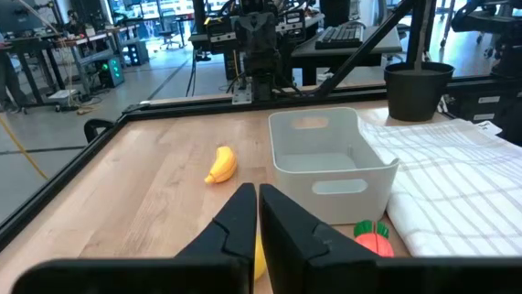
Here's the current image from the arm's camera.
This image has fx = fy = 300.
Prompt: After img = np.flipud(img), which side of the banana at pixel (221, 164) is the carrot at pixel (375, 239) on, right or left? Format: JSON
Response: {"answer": "right"}

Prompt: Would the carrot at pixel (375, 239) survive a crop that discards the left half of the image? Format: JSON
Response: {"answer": "yes"}

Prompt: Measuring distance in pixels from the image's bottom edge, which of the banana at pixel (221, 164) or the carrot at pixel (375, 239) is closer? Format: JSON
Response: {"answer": "the carrot"}

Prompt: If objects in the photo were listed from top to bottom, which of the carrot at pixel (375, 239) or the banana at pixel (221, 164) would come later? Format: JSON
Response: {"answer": "the carrot"}

